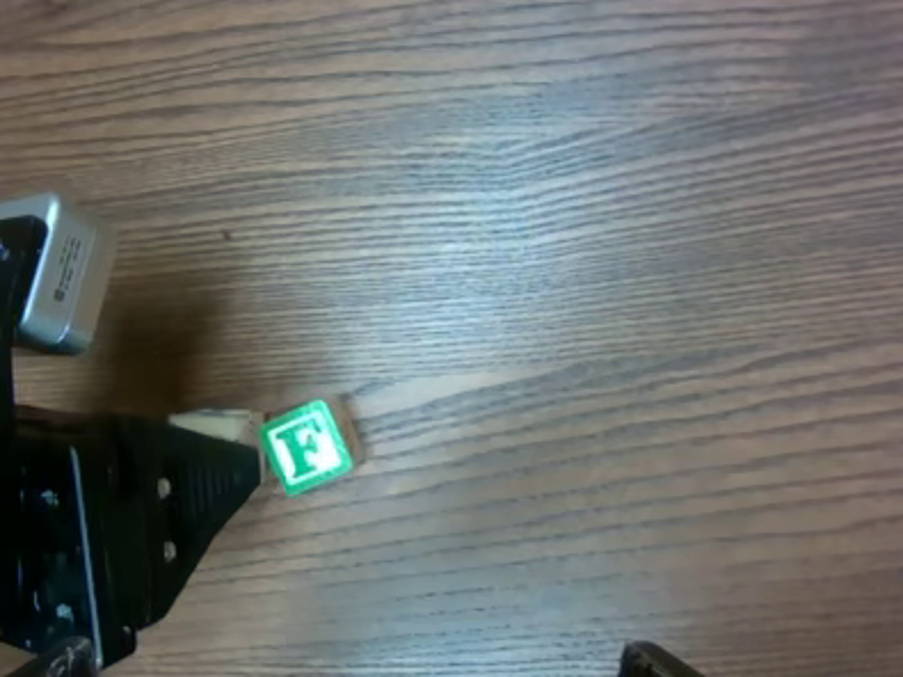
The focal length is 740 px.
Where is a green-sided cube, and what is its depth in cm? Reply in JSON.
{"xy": [305, 447], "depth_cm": 28.7}
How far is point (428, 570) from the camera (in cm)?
31.3
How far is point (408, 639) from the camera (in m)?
0.317
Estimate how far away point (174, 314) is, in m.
0.323
